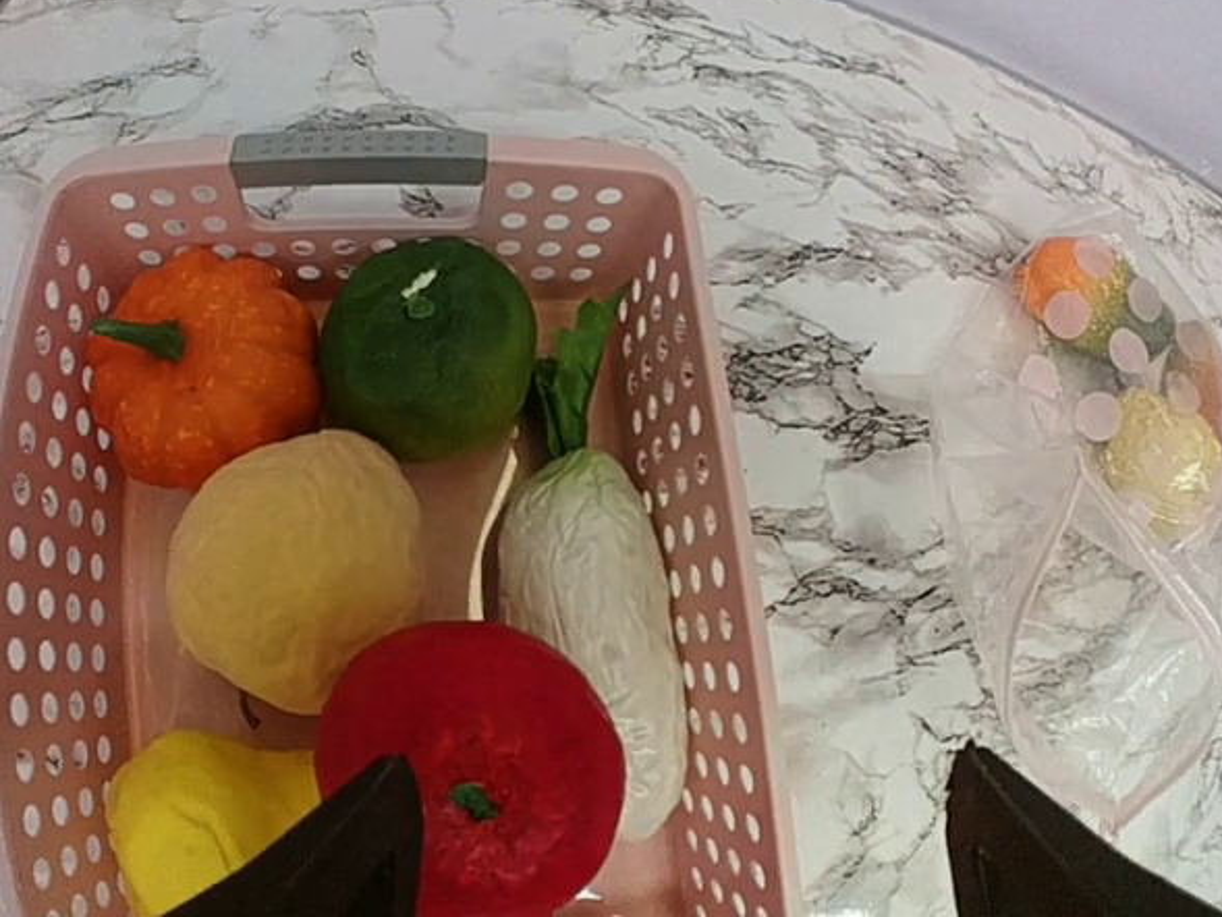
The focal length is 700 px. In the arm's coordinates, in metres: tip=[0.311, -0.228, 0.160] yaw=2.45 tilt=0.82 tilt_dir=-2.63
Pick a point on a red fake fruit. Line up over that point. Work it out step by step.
Red fake fruit: pixel (505, 731)
Where the gripper would land: (598, 756)
Gap right in the image ≈ -0.020 m
Gap up in the image ≈ 0.005 m
Image right, in the arm's axes = (cos(yaw), sin(yaw)) = (cos(2.45), sin(2.45)) = (-0.770, 0.638)
Image up, in the arm's axes = (-sin(yaw), cos(yaw)) = (-0.638, -0.770)
Move = gap right × image right + gap up × image up = -0.020 × (-0.770, 0.638) + 0.005 × (-0.638, -0.770) = (0.012, -0.017) m
Goal = tip + move = (0.311, -0.228) + (0.012, -0.017) = (0.323, -0.245) m
Length of the move = √(0.012² + (-0.017)²) = 0.021 m
Lined up already (within 0.02 m)? 0.021 ≥ 0.02, so no
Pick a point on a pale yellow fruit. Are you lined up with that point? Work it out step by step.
Pale yellow fruit: pixel (293, 569)
Where the gripper would land: (598, 756)
Gap right in the image ≈ -0.072 m
Gap up in the image ≈ 0.040 m
Image right, in the arm's axes = (cos(yaw), sin(yaw)) = (cos(2.45), sin(2.45)) = (-0.770, 0.638)
Image up, in the arm's axes = (-sin(yaw), cos(yaw)) = (-0.638, -0.770)
Move = gap right × image right + gap up × image up = -0.072 × (-0.770, 0.638) + 0.040 × (-0.638, -0.770) = (0.030, -0.077) m
Goal = tip + move = (0.311, -0.228) + (0.030, -0.077) = (0.341, -0.305) m
Length of the move = √(0.030² + (-0.077)²) = 0.083 m
Lined up (within 0.02 m)? 0.083 ≥ 0.02, so no
